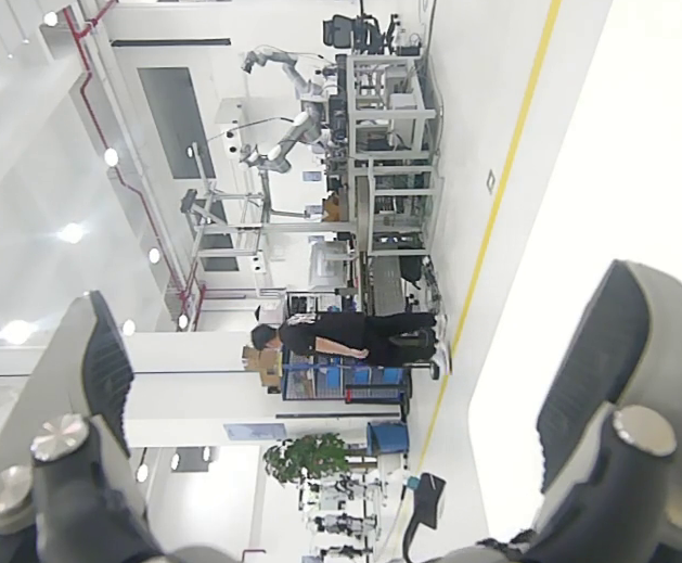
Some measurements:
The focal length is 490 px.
The depth of the surface at [249, 508] is 23.2 ft.
From the lens, the surface at [146, 173] is about 22.3 ft away.
The 3D distance between the surface at [185, 349] and the surface at [146, 173] comes to 8.6 ft.
The straight-line distance between the surface at [97, 151] and the surface at [249, 508] is 17.4 ft.
Between the surface at [500, 102] and the surface at [121, 228], the one more in the foreground is the surface at [500, 102].
Along the camera's viewing axis, the surface at [97, 151] is 19.6 ft out.
The scene depth at the surface at [185, 349] is 20.1 ft.
The depth of the surface at [390, 103] is 13.4 ft.
